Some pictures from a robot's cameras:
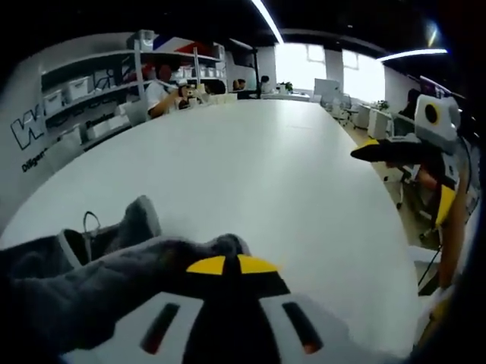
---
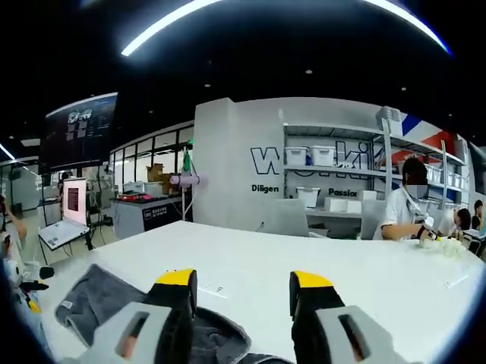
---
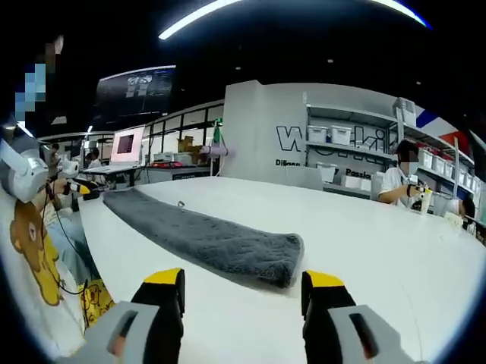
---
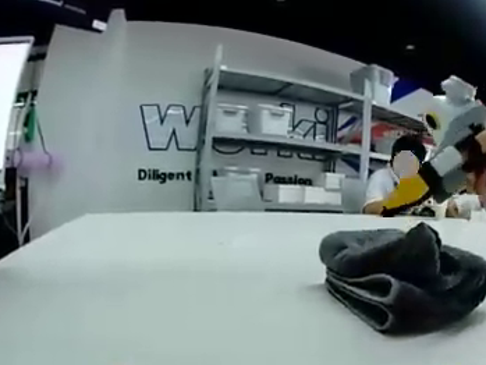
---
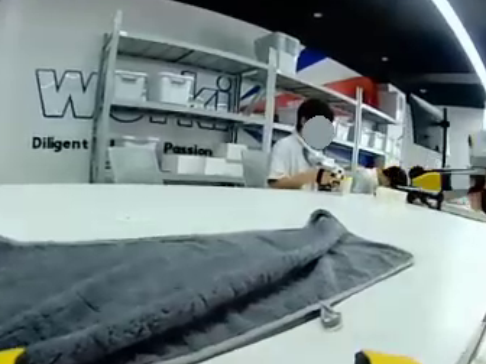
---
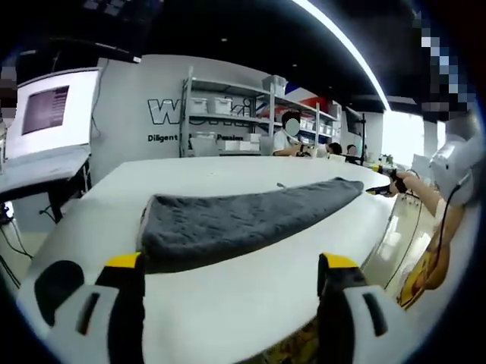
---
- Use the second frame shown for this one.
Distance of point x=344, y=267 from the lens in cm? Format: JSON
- {"value_cm": 52.3}
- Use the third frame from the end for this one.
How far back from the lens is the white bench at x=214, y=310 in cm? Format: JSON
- {"value_cm": 30.2}
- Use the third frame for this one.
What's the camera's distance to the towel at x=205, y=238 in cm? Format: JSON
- {"value_cm": 29.4}
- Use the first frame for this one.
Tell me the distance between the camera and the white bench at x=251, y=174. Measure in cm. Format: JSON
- {"value_cm": 27.4}
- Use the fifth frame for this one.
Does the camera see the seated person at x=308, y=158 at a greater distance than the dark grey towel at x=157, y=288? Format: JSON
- {"value": true}
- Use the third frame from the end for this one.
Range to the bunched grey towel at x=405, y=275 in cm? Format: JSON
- {"value_cm": 24.8}
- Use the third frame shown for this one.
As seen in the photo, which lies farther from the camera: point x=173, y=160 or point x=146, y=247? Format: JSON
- {"value": "point x=173, y=160"}
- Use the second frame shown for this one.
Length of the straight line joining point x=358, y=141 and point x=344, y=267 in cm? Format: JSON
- {"value_cm": 232.2}
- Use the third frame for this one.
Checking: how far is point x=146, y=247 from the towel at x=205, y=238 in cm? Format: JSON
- {"value_cm": 12.1}
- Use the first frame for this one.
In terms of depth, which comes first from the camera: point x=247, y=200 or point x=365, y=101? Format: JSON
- {"value": "point x=247, y=200"}
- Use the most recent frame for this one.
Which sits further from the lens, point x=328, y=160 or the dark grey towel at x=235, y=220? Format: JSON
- {"value": "point x=328, y=160"}
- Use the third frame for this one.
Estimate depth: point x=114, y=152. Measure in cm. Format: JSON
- {"value_cm": 77.3}
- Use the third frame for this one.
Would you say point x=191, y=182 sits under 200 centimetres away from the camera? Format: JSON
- {"value": true}
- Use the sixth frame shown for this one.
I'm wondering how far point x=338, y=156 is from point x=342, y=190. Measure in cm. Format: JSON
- {"value_cm": 138.3}
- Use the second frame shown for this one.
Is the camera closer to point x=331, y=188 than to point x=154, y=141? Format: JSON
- {"value": true}
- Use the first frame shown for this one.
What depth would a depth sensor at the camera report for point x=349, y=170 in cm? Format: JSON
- {"value_cm": 26.6}
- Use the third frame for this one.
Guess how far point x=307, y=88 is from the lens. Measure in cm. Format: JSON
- {"value_cm": 225.9}
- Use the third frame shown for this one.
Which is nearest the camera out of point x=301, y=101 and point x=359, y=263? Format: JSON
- {"value": "point x=359, y=263"}
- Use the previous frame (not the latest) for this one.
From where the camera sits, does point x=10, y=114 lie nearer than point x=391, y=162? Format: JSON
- {"value": true}
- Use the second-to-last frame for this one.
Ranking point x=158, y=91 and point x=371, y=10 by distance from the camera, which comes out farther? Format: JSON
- {"value": "point x=371, y=10"}
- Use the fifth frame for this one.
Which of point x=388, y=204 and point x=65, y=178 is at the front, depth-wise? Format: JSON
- {"value": "point x=388, y=204"}
